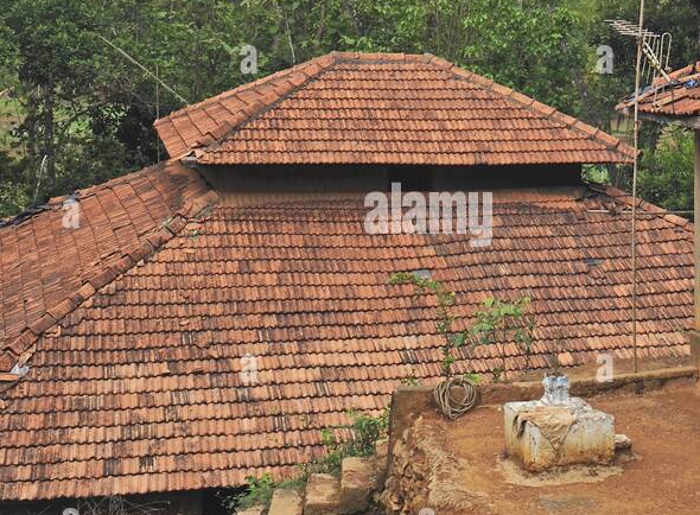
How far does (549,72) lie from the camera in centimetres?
2777

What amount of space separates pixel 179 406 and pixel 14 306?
11.7 feet

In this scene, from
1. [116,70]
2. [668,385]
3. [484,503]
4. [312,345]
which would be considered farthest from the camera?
[116,70]

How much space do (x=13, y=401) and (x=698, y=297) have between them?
24.3ft

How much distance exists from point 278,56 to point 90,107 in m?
4.16

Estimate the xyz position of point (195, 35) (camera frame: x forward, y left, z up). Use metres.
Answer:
(26.94, 3.13, 4.51)

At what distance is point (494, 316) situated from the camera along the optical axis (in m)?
15.6

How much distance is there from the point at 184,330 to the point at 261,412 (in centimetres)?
154

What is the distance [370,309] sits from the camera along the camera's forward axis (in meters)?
16.6

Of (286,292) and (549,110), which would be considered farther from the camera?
(549,110)

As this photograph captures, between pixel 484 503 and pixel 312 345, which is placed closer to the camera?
pixel 484 503

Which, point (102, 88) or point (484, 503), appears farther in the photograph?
point (102, 88)

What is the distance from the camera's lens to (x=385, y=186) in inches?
738

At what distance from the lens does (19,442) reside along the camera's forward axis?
14026 millimetres

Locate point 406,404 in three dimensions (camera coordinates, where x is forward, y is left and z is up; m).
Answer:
(13.01, -0.56, -1.45)

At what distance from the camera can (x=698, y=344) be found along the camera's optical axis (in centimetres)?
1328

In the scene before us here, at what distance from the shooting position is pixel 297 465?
14249 mm

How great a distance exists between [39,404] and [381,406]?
3.79 metres

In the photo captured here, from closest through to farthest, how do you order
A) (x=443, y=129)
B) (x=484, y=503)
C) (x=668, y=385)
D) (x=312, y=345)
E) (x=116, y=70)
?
(x=484, y=503) < (x=668, y=385) < (x=312, y=345) < (x=443, y=129) < (x=116, y=70)

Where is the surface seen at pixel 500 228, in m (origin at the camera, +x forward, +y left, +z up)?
(18.47, -2.12, 0.41)

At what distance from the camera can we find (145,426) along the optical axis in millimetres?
14477

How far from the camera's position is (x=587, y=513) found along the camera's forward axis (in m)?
9.91

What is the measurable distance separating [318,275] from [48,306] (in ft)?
11.1
